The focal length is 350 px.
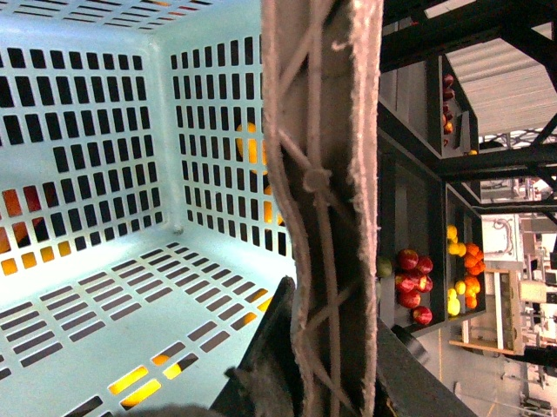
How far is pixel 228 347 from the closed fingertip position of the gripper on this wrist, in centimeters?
16.2

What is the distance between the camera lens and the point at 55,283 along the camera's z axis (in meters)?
0.29

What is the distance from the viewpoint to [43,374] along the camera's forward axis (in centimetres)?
21.4

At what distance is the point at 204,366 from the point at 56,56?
251 mm

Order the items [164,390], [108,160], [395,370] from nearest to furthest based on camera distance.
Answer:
1. [395,370]
2. [164,390]
3. [108,160]

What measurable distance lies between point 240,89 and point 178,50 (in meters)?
0.08

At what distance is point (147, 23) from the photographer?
10.83 inches

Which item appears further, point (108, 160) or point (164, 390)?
point (108, 160)

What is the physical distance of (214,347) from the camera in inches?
9.46

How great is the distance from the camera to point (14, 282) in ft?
0.89

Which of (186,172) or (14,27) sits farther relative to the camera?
(186,172)

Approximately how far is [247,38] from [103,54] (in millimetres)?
125

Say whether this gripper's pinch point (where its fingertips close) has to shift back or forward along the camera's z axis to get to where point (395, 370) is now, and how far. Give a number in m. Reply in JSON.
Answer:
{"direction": "back", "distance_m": 0.033}

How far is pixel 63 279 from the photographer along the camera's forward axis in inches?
11.69

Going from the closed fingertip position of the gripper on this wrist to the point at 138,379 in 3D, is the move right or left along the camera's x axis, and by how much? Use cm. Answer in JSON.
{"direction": "left", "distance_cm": 9.6}

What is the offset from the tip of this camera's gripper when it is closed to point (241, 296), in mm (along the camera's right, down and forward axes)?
(-39, 48, 188)

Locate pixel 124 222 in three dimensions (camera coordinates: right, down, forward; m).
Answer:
(-0.147, 0.009, 0.332)

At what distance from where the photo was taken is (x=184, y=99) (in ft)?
1.04

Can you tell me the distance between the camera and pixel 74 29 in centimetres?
26.4

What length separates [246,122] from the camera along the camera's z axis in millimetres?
281

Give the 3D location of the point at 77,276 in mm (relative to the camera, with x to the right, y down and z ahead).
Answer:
(-177, 56, 305)

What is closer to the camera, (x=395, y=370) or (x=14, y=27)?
(x=395, y=370)

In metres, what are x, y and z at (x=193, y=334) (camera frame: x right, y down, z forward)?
(-0.061, 0.088, 0.251)

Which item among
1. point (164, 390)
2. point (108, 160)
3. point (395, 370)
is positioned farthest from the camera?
point (108, 160)

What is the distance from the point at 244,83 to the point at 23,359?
244 mm

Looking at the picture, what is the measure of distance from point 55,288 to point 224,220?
0.15m

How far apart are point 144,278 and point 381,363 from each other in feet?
0.91
